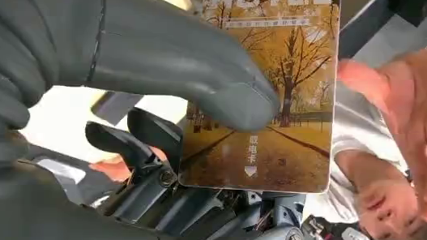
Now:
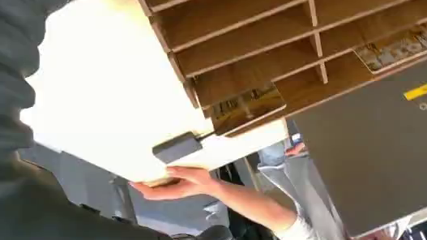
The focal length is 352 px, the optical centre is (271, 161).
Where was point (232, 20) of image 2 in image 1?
out of view
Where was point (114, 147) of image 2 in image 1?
[48, 120]
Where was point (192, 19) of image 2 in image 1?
out of view
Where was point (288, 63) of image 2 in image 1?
out of view
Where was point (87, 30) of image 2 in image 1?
out of view
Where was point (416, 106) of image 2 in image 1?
out of view
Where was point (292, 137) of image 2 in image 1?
hidden
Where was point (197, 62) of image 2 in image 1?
out of view
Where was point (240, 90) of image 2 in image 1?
out of view
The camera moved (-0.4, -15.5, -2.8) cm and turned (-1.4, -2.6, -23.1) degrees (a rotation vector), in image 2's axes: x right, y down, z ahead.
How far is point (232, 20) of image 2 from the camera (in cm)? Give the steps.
In image 1: out of view, so can't triangulate
Depth by eye ~ 22.7 cm
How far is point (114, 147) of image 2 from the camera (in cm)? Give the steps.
In image 1: (48, 120)
Lens distortion: small
Without the rotation = (48, 120) rotated by (1.4, 2.6, 23.1) degrees = (103, 33)
Disparity in y = 33 - 147 = -114 px
Pixels from centre = 33 - 161 = -128 px
Depth = (focal length * move down - pixels from centre * move ahead) / disparity = (352 * (-15.5) - (-128) * (-2.8)) / (-114) = (-5456 - 358.4) / (-114) = -5814.4 / (-114) = 51.0 cm
